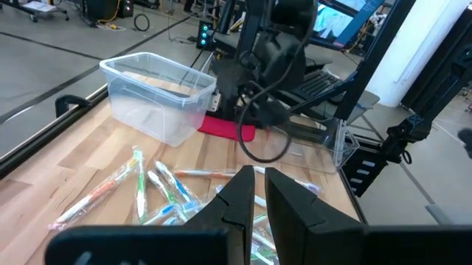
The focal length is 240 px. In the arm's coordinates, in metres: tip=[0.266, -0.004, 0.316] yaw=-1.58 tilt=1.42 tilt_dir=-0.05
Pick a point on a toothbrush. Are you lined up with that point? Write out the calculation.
Toothbrush: pixel (161, 168)
Spot straight below the gripper: below the picture
Gap right in the picture ≈ -0.109 m
Gap up in the picture ≈ 0.330 m
Picture right, in the arm's axes = (cos(yaw), sin(yaw)) = (cos(-1.58), sin(-1.58)) = (-0.009, -1.000)
Picture up, in the arm's axes = (-sin(yaw), cos(yaw)) = (1.000, -0.009)
Move = gap right × picture right + gap up × picture up = -0.109 × (-0.009, -1.000) + 0.330 × (1.000, -0.009) = (0.331, 0.106) m
Goal = tip + move = (0.266, -0.004) + (0.331, 0.106) = (0.597, 0.102) m
Length of the move = √(0.331² + 0.106²) = 0.348 m
Lined up (within 0.02 m)? 0.348 ≥ 0.02, so no
